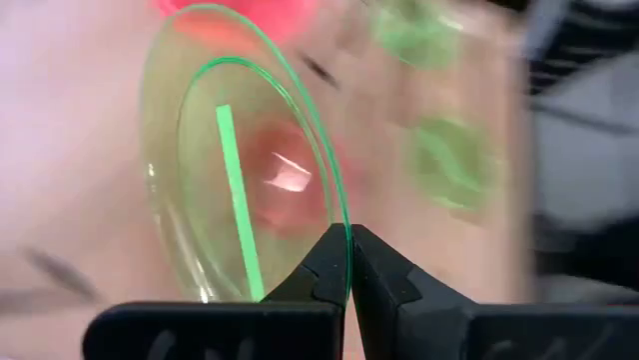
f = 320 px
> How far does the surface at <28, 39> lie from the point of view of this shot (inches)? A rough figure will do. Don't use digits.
Sixteen inches
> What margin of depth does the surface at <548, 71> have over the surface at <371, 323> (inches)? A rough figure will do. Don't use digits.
Twenty-five inches
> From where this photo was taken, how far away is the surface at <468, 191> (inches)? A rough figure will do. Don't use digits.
Nineteen inches
